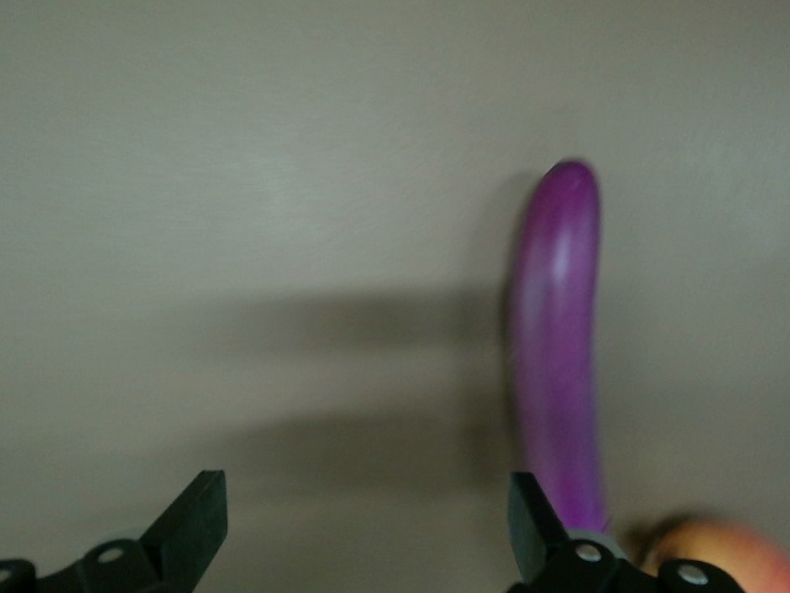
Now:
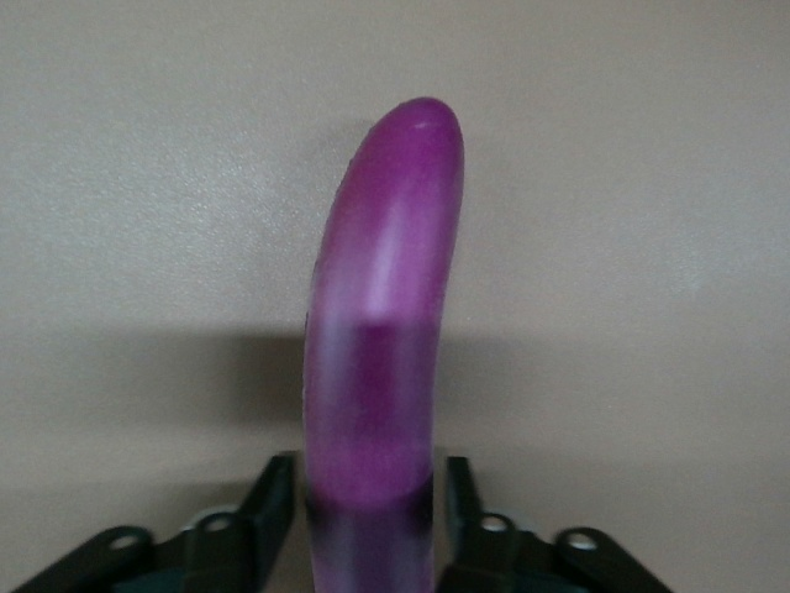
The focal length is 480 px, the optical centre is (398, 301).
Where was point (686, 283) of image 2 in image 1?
[761, 251]
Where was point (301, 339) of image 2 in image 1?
[496, 320]
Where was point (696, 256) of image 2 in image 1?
[769, 229]
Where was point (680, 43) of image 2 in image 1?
[751, 68]
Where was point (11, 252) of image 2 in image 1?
[328, 287]
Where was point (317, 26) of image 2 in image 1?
[489, 113]
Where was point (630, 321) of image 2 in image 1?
[718, 284]
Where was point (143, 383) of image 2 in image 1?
[407, 357]
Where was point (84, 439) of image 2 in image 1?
[378, 392]
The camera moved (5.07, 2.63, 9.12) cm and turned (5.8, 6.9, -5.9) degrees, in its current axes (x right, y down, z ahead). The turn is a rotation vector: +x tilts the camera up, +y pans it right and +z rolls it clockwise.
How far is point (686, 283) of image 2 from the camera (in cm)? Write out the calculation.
Match in image 1: (761, 251)
Lens distortion: small
Without the rotation = (761, 251) rotated by (-5.8, -6.9, 5.9) degrees = (677, 333)
Disparity in y = 333 - 283 = 50 px
Pixels from centre = 333 - 301 = 32 px
Depth = (focal length * move down - pixels from centre * move ahead) / disparity = (480 * 2.63 - 32 * 9.12) / 50 = (1262.4 - 291.84) / 50 = 970.56 / 50 = 19.4 cm
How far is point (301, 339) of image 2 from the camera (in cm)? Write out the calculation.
Match in image 1: (496, 320)
Lens distortion: small
Without the rotation = (496, 320) rotated by (-5.8, -6.9, 5.9) degrees = (433, 375)
Disparity in x = 433 - 301 = 132 px
Pixels from centre = 433 - 398 = 35 px
Depth = (focal length * move right - pixels from centre * move ahead) / disparity = (480 * 5.07 - 35 * 9.12) / 132 = (2433.6 - 319.2) / 132 = 2114.4 / 132 = 16.0 cm
